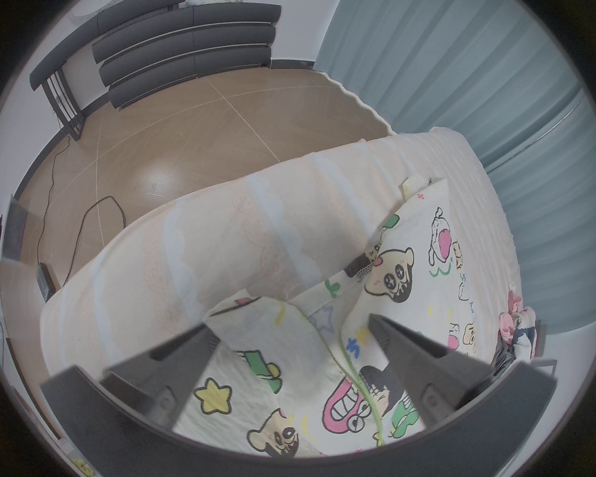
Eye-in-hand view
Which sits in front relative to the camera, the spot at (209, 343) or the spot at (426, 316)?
spot at (209, 343)

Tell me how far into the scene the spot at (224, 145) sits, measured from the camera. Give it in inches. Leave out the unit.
24.2

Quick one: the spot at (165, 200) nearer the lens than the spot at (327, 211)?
no

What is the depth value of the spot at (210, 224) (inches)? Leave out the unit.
4.2

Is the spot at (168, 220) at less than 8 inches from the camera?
yes

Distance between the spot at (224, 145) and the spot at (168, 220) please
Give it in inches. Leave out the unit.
27.1

